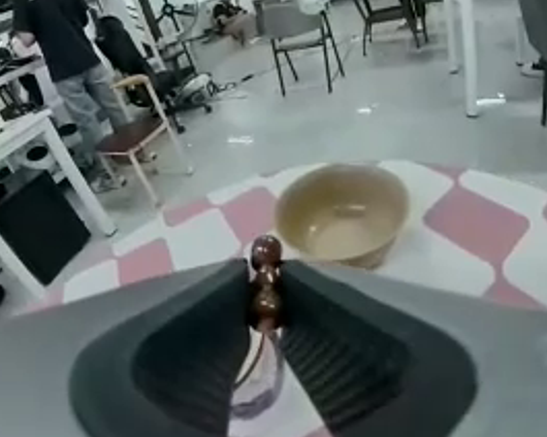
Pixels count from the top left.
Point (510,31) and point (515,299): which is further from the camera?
Point (510,31), I'd say.
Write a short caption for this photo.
Gripper holding brown beads near a bowl
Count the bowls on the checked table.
There is one bowl on the table.
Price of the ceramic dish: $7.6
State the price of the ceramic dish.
The ceramic dish costs $7.6.
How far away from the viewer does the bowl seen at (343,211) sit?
Close to 0.31 m.
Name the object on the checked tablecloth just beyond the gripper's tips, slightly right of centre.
It is a tan bowl.
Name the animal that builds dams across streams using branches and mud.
The beaver
